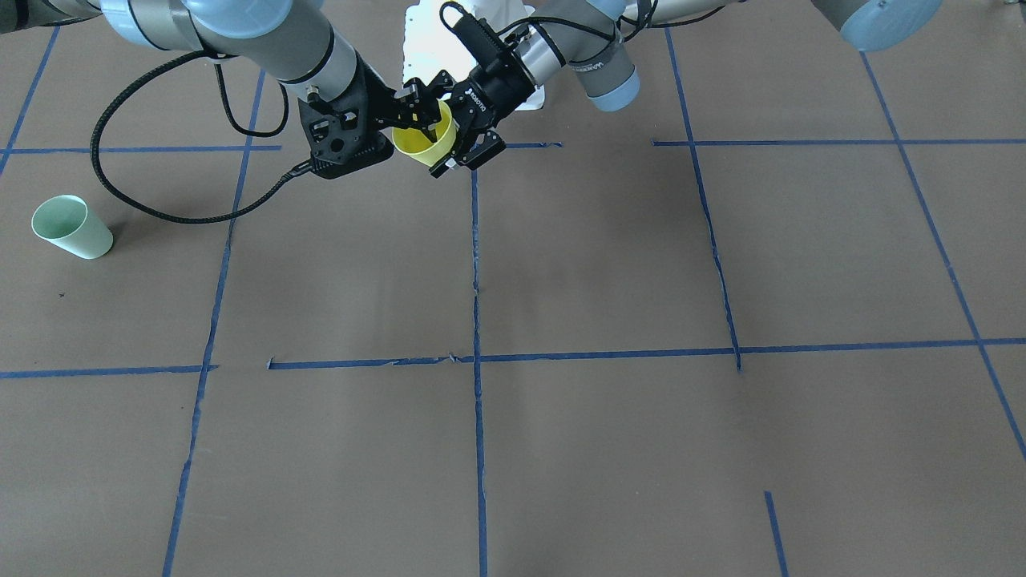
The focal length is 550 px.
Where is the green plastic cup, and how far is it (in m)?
(66, 219), 0.850 m
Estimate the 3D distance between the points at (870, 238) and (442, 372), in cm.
76.9
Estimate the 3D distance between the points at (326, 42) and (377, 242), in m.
0.437
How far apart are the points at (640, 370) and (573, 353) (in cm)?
10.5
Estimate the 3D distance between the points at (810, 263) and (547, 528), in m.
0.611
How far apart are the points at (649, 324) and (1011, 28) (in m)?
1.104
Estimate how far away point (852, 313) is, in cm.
89.1
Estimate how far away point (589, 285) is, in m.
0.892
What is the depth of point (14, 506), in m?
0.725
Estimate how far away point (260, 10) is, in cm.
43.5
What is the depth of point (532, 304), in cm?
87.6
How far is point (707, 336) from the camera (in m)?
0.869
